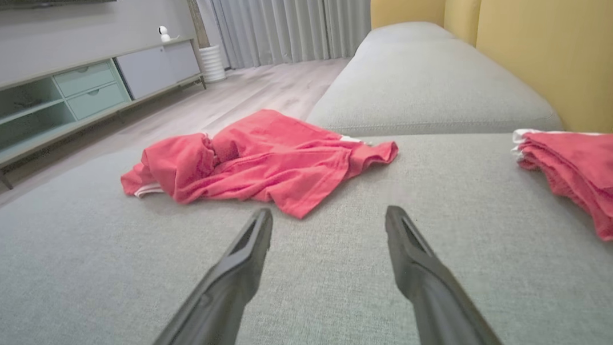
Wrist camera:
depth gap the surface at (200, 6) vs the surface at (576, 28): 298 centimetres
the surface at (244, 4) depth from viewpoint: 367 centimetres
distance from the surface at (402, 221) to the surface at (217, 80): 366 centimetres
the surface at (217, 80) depth: 343 centimetres
measured depth of the surface at (402, 221): 9 centimetres
